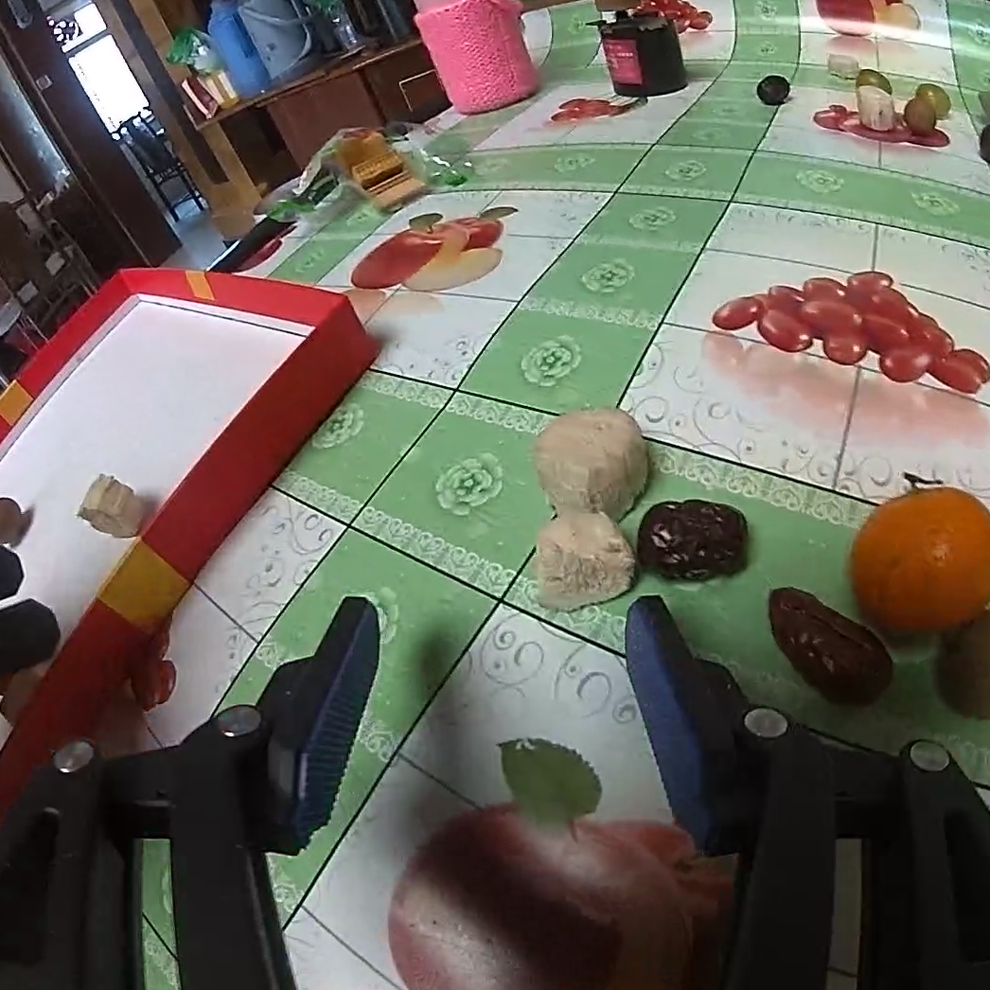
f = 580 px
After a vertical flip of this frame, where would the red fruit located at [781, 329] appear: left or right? Right
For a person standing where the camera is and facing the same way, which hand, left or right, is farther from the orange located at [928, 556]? Left
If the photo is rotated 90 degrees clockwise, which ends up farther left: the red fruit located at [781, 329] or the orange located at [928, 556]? The orange
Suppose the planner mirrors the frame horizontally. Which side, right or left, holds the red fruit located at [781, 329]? Left
